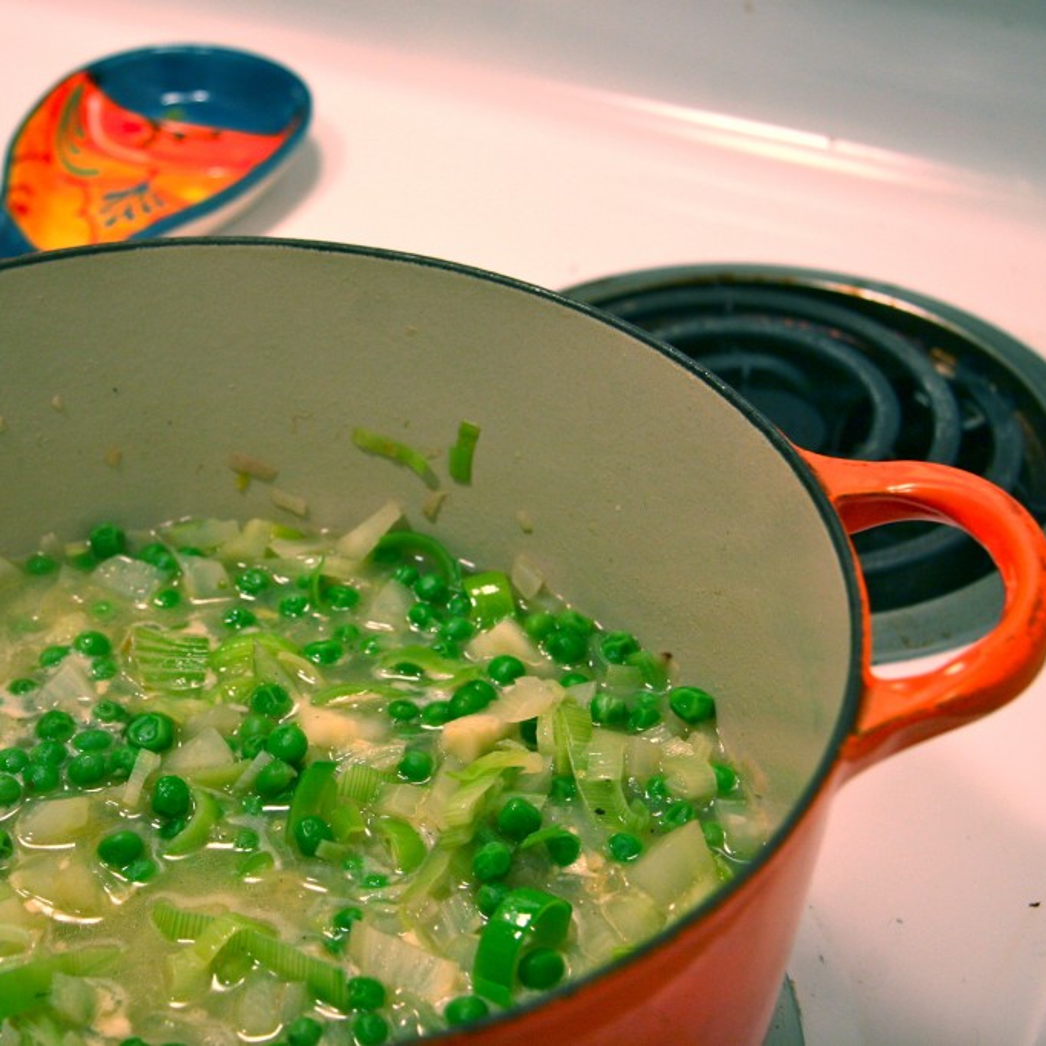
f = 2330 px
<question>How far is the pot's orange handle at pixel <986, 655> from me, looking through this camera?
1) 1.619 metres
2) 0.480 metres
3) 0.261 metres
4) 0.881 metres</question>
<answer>2) 0.480 metres</answer>
